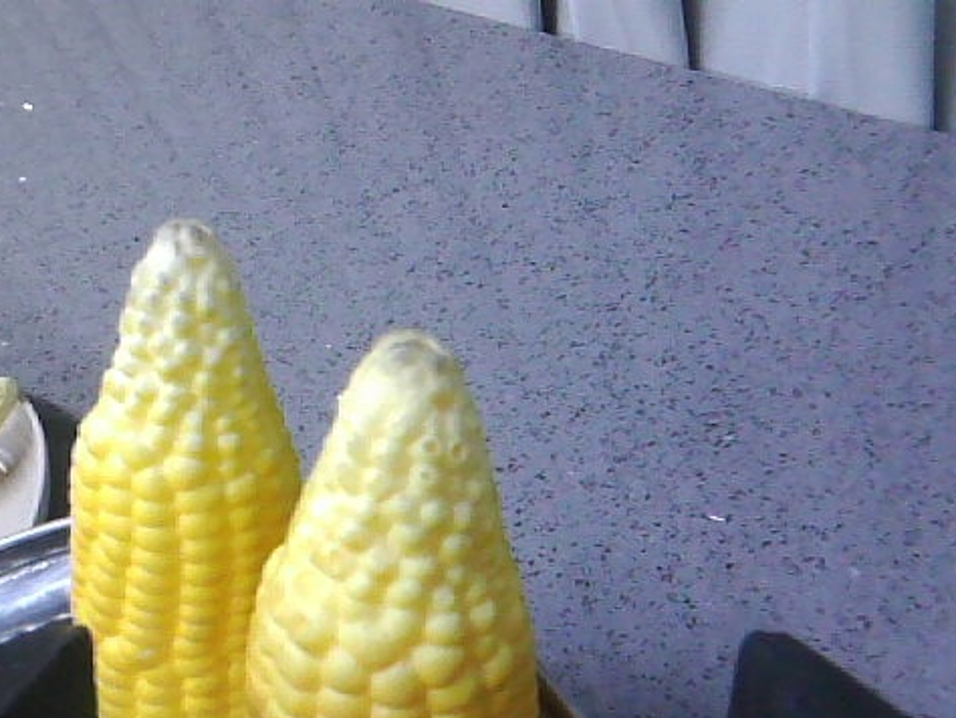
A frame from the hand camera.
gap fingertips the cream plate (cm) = 36.4
